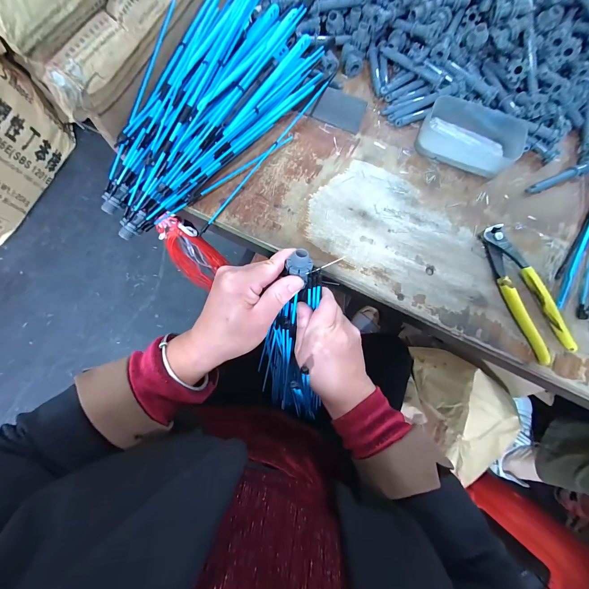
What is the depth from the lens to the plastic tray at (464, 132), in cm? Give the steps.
Edge pixels: (424, 119), (521, 155)
Real span across the view ≈ 13.3 cm
Span in the image = √((521 - 424)² + (155 - 119)²) = 103 px
Focal length ≈ 280 px
Depth = focal length · real span / span in the image = 280 · 13.3 / 103 = 36.2 cm
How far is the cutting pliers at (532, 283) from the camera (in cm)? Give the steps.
Edge pixels: (482, 232), (550, 364)
Real span across the view ≈ 17.3 cm
Span in the image = √((550 - 482)² + (364 - 232)²) = 148 px
Depth = focal length · real span / span in the image = 280 · 17.3 / 148 = 32.7 cm
